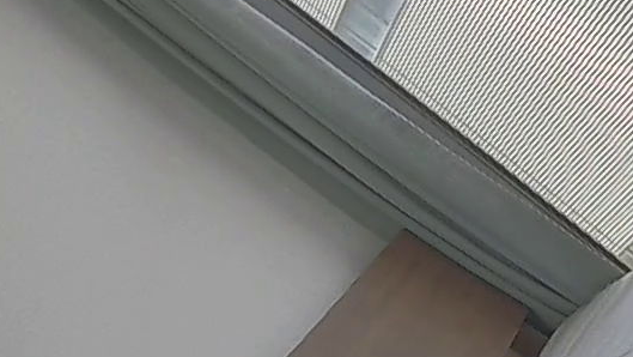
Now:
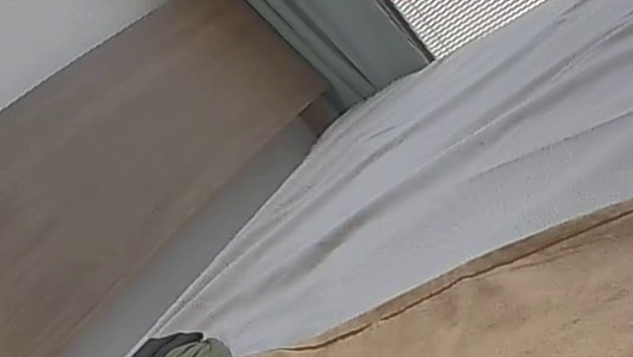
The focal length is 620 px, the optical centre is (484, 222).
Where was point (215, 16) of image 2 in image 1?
[412, 270]
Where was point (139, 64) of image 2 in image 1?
[358, 334]
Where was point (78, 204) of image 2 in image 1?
out of view
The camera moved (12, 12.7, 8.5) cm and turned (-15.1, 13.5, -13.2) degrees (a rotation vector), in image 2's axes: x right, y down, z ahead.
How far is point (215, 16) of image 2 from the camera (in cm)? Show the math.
Match in image 1: (412, 270)
Lens distortion: too large to triangulate
Depth by eye ≈ 134.1 cm
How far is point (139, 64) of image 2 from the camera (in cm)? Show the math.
Match in image 1: (358, 334)
Lens distortion: too large to triangulate
Depth by eye ≈ 117.3 cm
